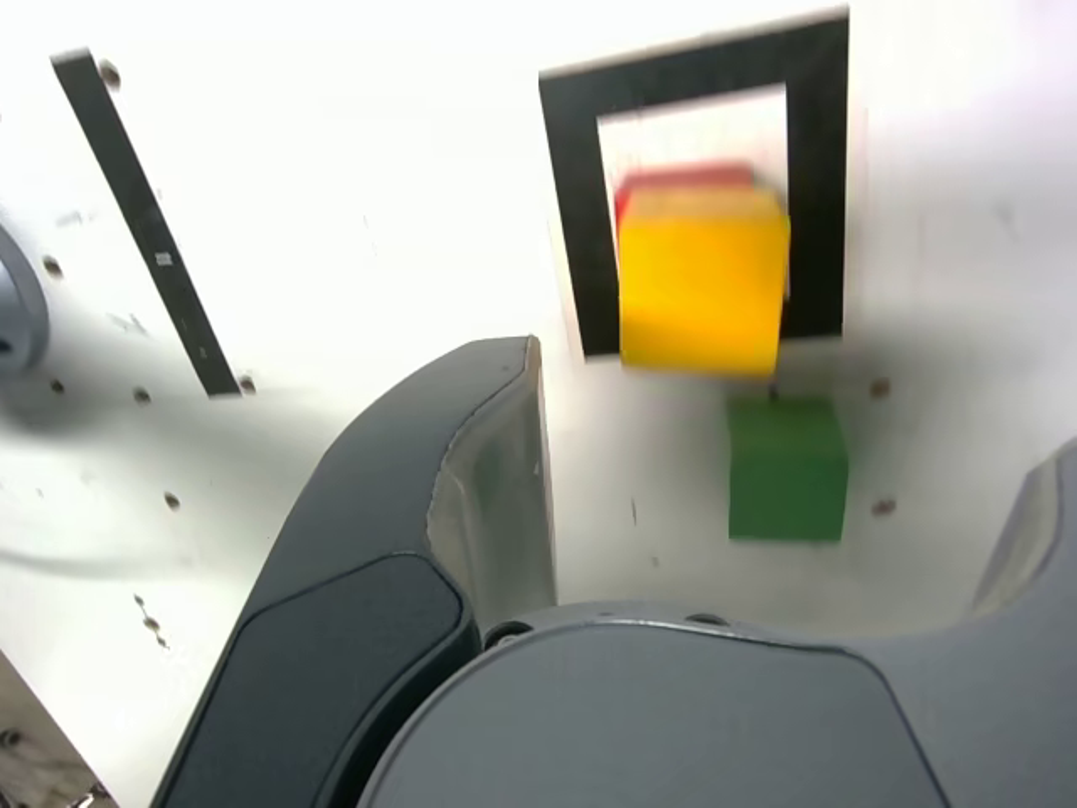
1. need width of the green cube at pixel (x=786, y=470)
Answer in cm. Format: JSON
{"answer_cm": 4.0}
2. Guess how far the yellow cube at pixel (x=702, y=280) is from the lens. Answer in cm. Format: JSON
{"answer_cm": 16.3}
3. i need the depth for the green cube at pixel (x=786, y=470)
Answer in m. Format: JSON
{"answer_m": 0.229}
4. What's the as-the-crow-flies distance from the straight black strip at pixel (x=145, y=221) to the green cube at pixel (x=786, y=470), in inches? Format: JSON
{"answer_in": 11.0}
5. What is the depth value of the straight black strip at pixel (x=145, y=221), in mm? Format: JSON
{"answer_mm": 281}
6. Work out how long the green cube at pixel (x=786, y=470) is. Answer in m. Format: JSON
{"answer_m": 0.057}
